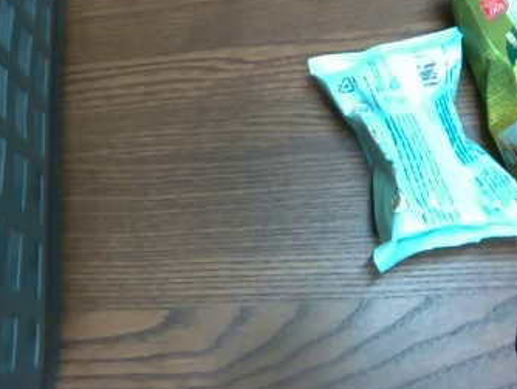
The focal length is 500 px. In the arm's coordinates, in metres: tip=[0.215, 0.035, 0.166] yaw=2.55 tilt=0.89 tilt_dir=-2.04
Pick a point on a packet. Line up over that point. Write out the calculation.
Packet: pixel (451, 202)
Where the gripper would land: (292, 343)
Gap right in the image ≈ 0.077 m
Gap up in the image ≈ 0.060 m
Image right, in the arm's axes = (cos(yaw), sin(yaw)) = (cos(2.55), sin(2.55)) = (-0.830, 0.558)
Image up, in the arm's axes = (-sin(yaw), cos(yaw)) = (-0.558, -0.830)
Move = gap right * image right + gap up * image up = 0.077 * (-0.830, 0.558) + 0.060 * (-0.558, -0.830) = (-0.097, -0.007) m
New position = tip + move = (0.215, 0.035) + (-0.097, -0.007) = (0.118, 0.028) m
Length of the move = sqrt((-0.097)^2 + (-0.007)^2) = 0.097 m
Lined up before moving (within 0.02 m)? 0.097 >= 0.02, so no
